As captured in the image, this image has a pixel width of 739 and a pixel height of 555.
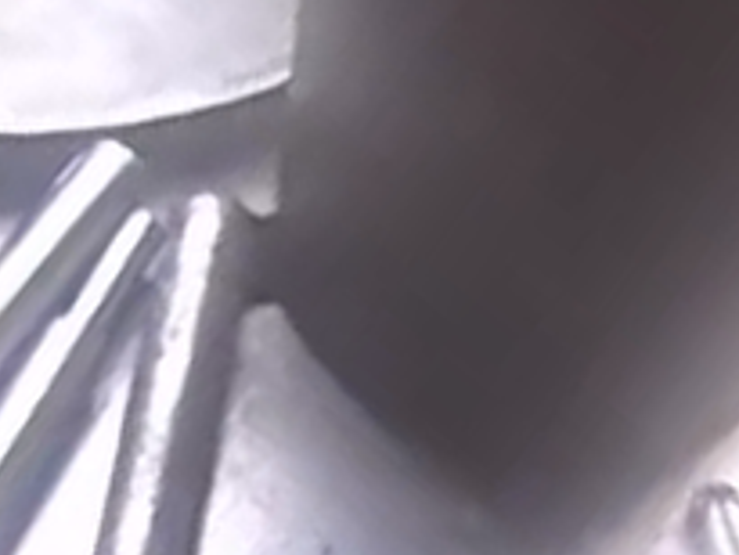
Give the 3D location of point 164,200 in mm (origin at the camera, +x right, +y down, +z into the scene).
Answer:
(-51, -19, 595)

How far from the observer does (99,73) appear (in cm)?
60.9

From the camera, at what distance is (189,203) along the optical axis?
0.591 m

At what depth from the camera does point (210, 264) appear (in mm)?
571

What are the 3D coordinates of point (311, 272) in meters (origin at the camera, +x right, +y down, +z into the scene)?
(-0.014, -0.001, 0.591)

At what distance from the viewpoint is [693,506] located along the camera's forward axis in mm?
550

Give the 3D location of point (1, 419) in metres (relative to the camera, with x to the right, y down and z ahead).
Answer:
(-0.082, 0.032, 0.533)

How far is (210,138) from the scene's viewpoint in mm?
602

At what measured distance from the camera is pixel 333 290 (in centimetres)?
59.1

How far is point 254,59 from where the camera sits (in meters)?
0.610

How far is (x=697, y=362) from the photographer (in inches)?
23.01

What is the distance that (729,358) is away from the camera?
0.583 metres
